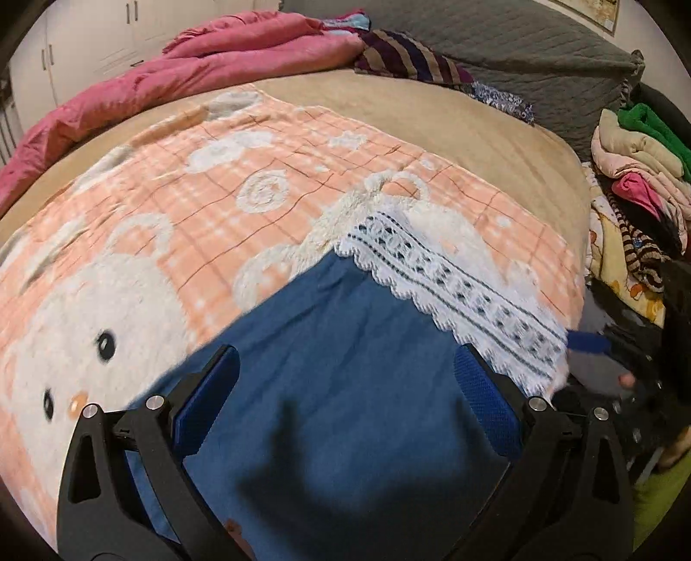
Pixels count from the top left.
camera depth of the spot at pixel column 125, row 354: 0.158 metres
the spot at pixel column 550, row 135 distance from lens: 0.649 metres
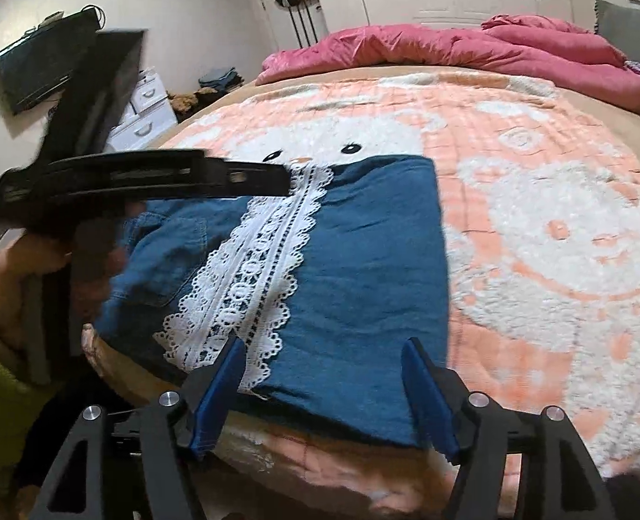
camera depth of the spot at pixel column 460, row 194: 0.223 metres
the spot at pixel column 544, row 240 distance from lens: 0.161 metres
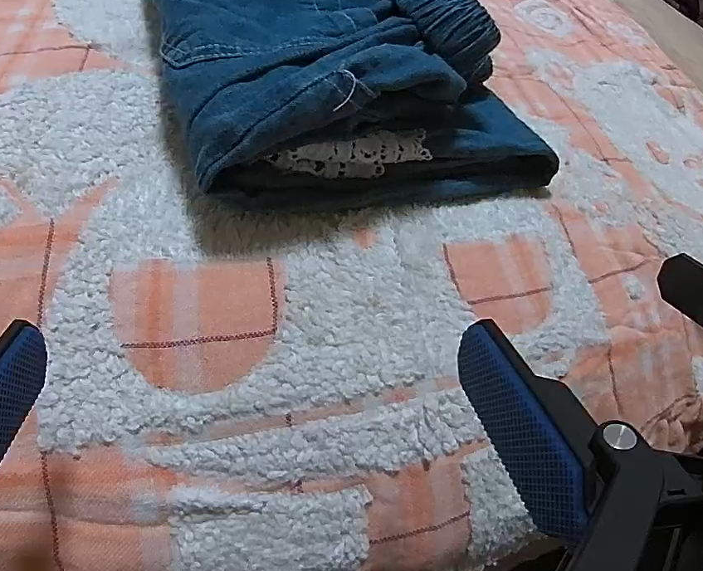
camera depth of the spot at pixel column 187, row 294: 0.160 metres
the spot at pixel column 470, row 504 distance from lens: 0.166 metres
